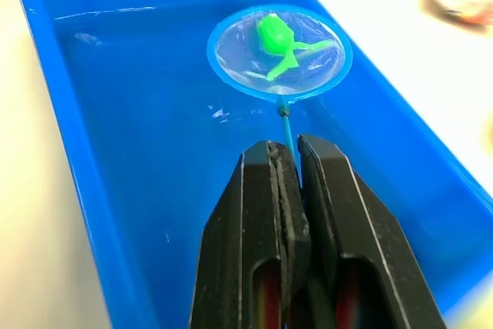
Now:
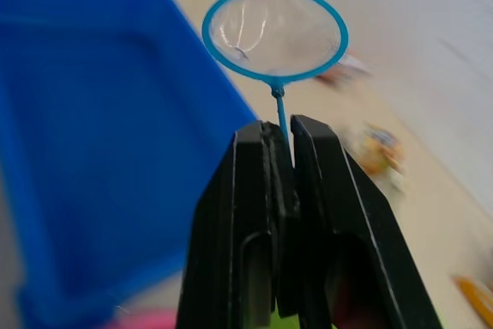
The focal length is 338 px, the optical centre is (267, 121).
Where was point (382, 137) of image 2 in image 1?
out of view
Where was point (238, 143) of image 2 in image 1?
on the gripper
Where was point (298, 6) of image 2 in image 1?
moved
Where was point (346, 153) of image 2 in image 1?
on the gripper
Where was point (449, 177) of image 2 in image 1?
out of view
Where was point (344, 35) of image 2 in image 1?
moved
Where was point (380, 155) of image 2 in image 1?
out of view
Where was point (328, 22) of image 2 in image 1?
moved
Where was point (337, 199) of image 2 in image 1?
on the gripper
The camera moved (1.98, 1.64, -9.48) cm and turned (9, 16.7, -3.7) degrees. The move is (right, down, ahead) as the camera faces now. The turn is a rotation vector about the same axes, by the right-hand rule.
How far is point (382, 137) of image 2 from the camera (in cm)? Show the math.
Match in image 1: out of view, so can't triangulate
Depth by eye: about 47.3 cm
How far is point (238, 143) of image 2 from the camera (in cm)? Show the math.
Match in image 1: it moves with the camera, so can't triangulate
Depth by eye: about 7.4 cm
